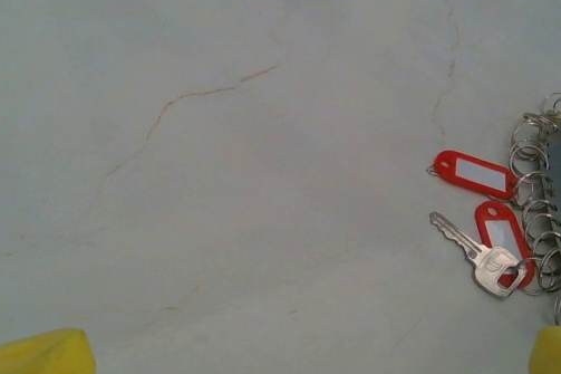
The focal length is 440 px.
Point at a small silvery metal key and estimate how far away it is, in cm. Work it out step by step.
Pixel: (493, 262)
Edge pixels: (441, 214), (515, 289)
Apparent size = sqrt((515 - 441)**2 + (289 - 214)**2) = 105 px
Physical size ~ 5.0 cm
Distance = focal length * physical size / apparent size = 440 * 5.0 / 105 = 21.0 cm
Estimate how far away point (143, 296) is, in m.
0.182
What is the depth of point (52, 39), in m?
0.247
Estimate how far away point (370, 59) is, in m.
0.287
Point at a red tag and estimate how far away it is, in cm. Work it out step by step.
Pixel: (461, 170)
Edge pixels: (435, 161), (514, 188)
Apparent size = sqrt((514 - 435)**2 + (188 - 161)**2) = 83 px
Physical size ~ 4.7 cm
Distance = focal length * physical size / apparent size = 440 * 4.7 / 83 = 24.9 cm
